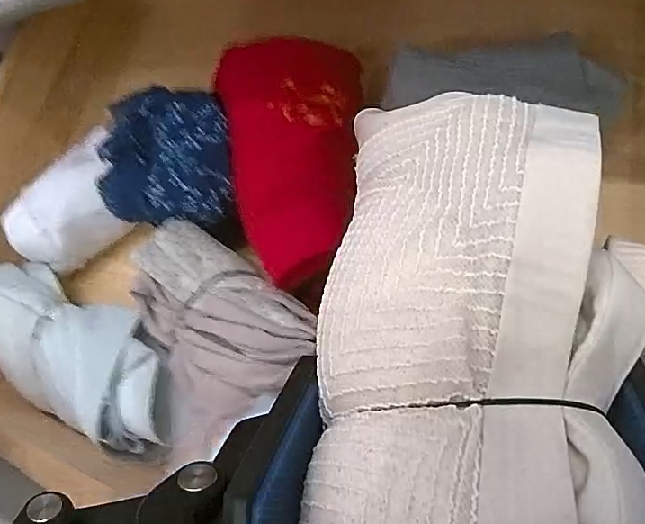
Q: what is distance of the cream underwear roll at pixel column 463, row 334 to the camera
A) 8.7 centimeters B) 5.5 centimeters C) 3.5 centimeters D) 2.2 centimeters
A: A
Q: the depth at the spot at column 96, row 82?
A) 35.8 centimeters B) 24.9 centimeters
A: A
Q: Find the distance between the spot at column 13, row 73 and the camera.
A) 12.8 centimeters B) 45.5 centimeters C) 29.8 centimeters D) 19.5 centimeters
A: C
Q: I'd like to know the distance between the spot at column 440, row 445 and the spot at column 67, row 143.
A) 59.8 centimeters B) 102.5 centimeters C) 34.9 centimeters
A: C
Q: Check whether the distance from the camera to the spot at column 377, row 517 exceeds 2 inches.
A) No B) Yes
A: B
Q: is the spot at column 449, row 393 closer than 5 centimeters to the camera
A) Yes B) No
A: B
